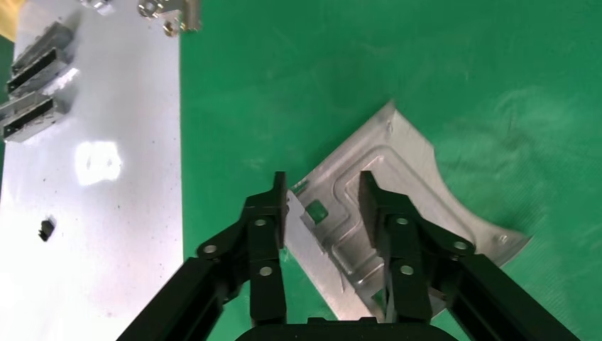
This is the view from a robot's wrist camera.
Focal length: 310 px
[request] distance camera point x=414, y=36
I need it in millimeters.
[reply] 248 millimeters from the camera.
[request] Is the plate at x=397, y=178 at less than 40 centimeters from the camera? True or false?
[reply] True
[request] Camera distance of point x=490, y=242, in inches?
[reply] 8.1 inches from the camera.
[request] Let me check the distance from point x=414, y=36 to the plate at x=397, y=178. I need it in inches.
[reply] It comes to 4.7 inches.
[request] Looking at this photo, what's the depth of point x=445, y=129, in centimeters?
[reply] Its depth is about 23.1 centimeters.
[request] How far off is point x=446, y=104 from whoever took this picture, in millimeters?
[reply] Estimated at 233 millimeters.
